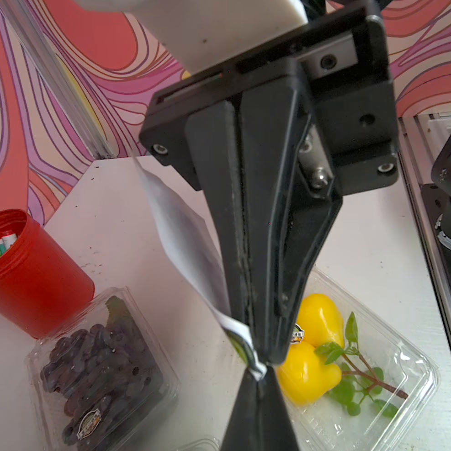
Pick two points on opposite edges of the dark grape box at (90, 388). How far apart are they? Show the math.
True size ≈ 17.4 cm
Opposite edges: (41, 427), (155, 339)
Size in the image = sqrt((155 - 41)^2 + (427 - 339)^2) = 144 px
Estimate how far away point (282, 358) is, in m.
0.095
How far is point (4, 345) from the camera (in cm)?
46.7
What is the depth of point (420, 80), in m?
0.600
